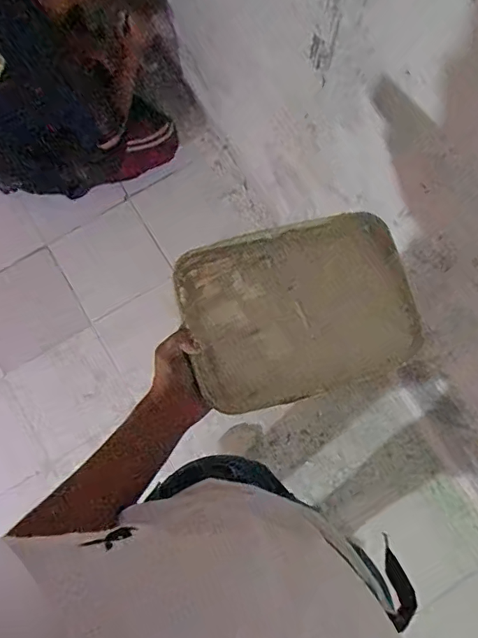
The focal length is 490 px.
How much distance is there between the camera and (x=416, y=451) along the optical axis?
136.2 cm

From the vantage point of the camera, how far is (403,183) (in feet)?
2.65

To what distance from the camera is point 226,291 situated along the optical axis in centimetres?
57.8

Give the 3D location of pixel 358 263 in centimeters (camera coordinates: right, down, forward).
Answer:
(14.2, -6.6, 58.3)

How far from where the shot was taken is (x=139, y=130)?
1.28 m

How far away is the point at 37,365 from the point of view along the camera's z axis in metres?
1.39

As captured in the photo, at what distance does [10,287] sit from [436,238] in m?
1.15

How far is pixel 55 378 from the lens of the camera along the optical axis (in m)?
1.44

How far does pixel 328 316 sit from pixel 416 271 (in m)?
0.36

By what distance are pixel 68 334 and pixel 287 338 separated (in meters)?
1.03

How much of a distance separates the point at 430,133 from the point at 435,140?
13 millimetres

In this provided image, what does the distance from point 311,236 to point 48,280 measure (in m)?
1.03

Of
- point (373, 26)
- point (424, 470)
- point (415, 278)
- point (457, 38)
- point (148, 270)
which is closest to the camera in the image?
point (457, 38)

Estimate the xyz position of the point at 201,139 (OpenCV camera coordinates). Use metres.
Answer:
(-0.108, -0.517, 1.409)

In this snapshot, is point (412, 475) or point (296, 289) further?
point (412, 475)

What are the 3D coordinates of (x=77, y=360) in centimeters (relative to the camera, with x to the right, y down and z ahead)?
(-48.4, 12.4, 146.3)

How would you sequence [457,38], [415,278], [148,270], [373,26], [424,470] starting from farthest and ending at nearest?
[148,270]
[424,470]
[415,278]
[373,26]
[457,38]

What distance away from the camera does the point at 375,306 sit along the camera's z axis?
0.58m

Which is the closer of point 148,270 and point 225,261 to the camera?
point 225,261

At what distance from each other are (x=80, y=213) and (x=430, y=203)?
0.99 m

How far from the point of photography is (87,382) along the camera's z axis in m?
1.49

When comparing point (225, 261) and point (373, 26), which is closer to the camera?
point (225, 261)

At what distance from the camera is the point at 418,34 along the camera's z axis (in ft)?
1.96
